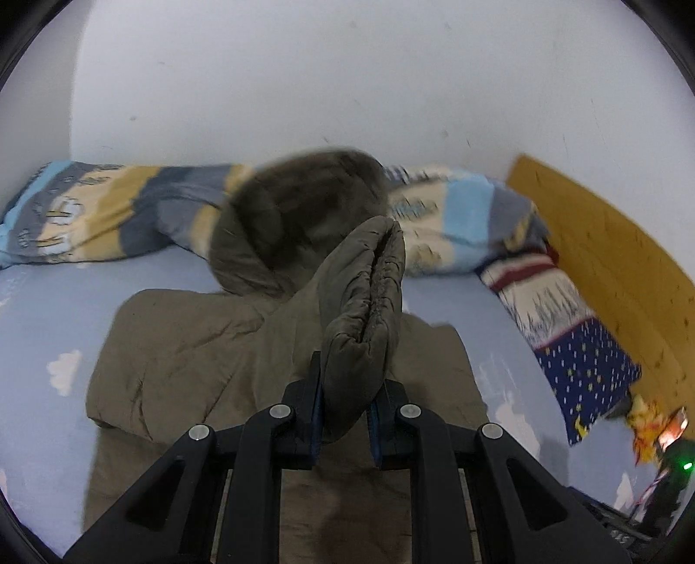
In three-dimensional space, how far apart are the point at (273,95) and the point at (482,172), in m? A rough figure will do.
Close to 0.88 metres.
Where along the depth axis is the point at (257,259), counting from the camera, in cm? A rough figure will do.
It's roughly 36 centimetres from the lens.
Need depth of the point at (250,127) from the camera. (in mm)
Close to 719 millimetres.
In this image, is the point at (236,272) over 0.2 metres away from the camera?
Yep.
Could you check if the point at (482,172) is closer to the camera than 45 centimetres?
Nope.
